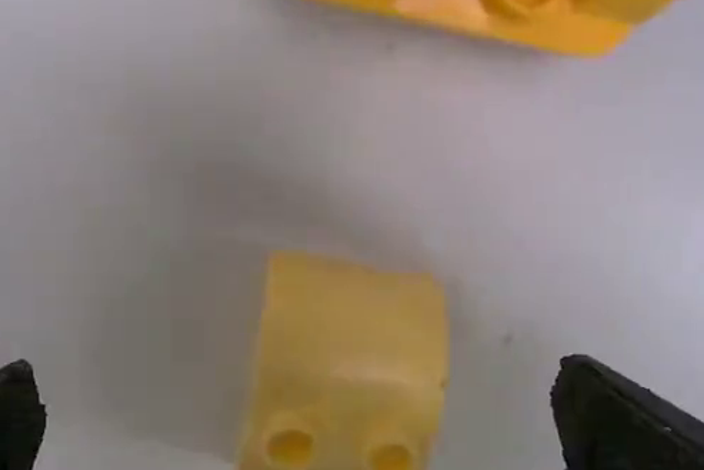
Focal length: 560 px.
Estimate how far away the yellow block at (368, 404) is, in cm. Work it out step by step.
Physical size ≈ 2.9 cm
Opposite edges: (252, 386), (440, 416)
Size in the image = √((440 − 252)² + (416 − 386)²) = 190 px
Depth = focal length × physical size / size in the image = 560 × 2.9 / 190 = 8.5 cm
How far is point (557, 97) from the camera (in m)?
0.10
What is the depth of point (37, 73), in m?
0.10
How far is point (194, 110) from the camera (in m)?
0.10
